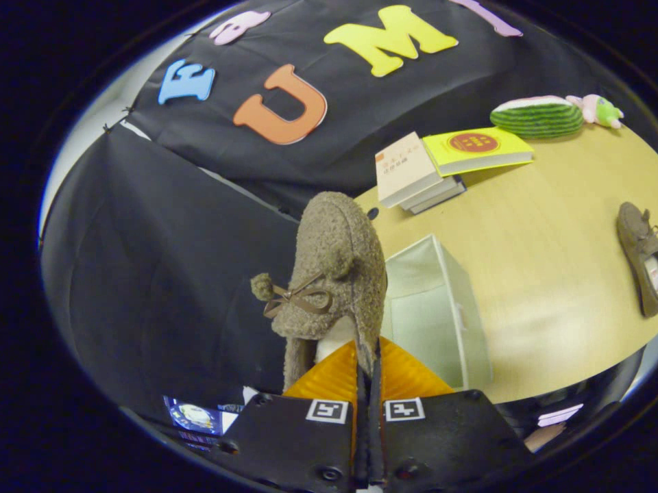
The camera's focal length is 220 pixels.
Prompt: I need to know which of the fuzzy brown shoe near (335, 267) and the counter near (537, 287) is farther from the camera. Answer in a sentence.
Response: Of the pair the fuzzy brown shoe near (335, 267) and the counter near (537, 287), the one farther out is the counter.

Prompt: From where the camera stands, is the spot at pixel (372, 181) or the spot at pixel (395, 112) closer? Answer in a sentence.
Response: Of the spot at pixel (372, 181) and the spot at pixel (395, 112), the lower depth value goes to the spot at pixel (395, 112).

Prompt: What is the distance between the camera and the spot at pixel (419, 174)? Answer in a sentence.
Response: Measured from the camera, the spot at pixel (419, 174) is 461mm away.

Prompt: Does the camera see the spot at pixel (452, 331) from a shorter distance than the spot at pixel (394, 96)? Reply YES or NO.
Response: YES

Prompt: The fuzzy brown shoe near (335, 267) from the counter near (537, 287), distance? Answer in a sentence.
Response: Going straight from the fuzzy brown shoe near (335, 267) to the counter near (537, 287) covers 360mm.

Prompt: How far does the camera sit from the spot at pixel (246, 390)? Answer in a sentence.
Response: The distance between the lens and the spot at pixel (246, 390) is 707mm.

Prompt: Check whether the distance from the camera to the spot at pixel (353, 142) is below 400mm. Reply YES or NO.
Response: NO

